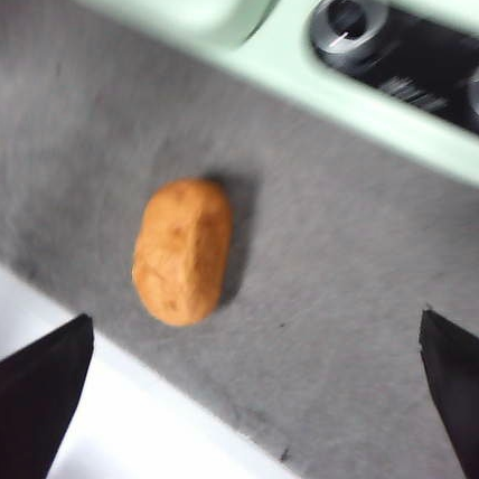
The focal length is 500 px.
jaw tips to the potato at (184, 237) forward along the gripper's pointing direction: 16.3 cm
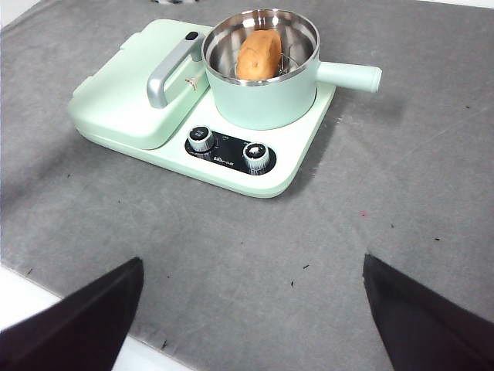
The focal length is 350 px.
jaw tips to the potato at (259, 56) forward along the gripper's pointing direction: 37.8 cm
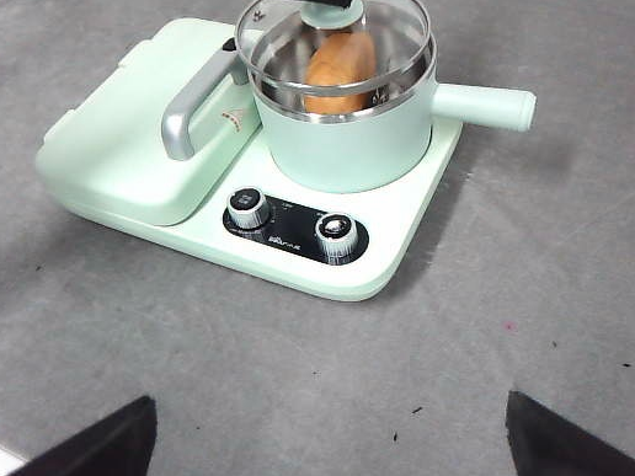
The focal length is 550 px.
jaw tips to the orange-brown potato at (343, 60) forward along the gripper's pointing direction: 38.3 cm
